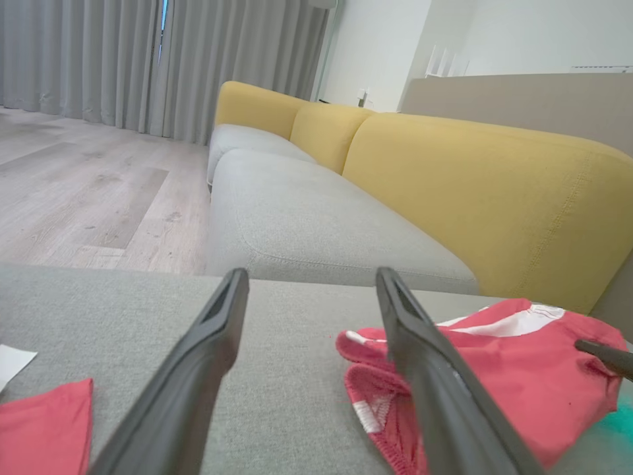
(1) Okay, how far behind the spot at (382, 397) does the spot at (357, 38) sit? Use cm. Roughly is fine. Just the number.
Solution: 226
(2) How far back from the lens is the spot at (202, 226)? Use cm. Roughly is fine. Just the number.
Solution: 140
(3) Of the spot at (621, 421) and the spot at (20, 19), which sits deeper in the scene?
Solution: spot at (20, 19)
(4) Estimate the real-world distance between the spot at (20, 19) and the spot at (357, 38). Use cm. Roughly is fine. Just the number.
Solution: 275
